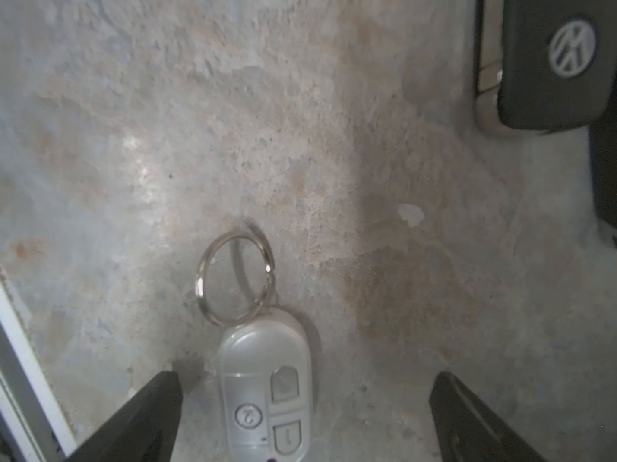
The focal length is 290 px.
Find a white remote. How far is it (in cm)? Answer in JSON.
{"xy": [264, 356], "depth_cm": 9.3}
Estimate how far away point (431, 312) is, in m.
0.110
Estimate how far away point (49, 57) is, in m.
0.084
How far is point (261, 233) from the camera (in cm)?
9.8
